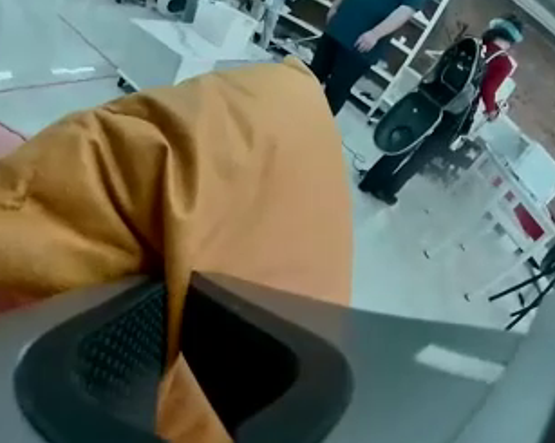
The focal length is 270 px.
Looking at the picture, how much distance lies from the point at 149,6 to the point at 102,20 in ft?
3.910

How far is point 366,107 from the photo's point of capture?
12.091 ft

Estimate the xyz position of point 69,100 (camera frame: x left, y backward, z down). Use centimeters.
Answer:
(103.5, -101.1, -58.3)

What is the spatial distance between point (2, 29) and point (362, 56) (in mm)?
2597

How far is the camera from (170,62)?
106.7 cm

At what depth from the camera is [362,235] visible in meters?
1.776

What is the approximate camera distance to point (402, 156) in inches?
76.46

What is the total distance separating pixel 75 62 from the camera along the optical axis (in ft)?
3.863

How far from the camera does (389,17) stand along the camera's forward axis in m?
1.420

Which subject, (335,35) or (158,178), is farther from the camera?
(335,35)

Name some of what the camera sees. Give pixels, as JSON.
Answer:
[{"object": "orange fabric", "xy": [205, 174]}]

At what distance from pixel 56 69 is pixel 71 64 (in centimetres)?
12.7

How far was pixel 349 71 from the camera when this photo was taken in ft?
5.853

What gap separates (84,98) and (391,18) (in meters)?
1.877

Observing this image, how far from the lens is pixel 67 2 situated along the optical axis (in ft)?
5.014

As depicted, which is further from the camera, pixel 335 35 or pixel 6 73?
pixel 335 35

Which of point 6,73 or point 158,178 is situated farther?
point 6,73

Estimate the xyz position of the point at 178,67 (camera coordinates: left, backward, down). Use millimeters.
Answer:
(428, -1070, -708)
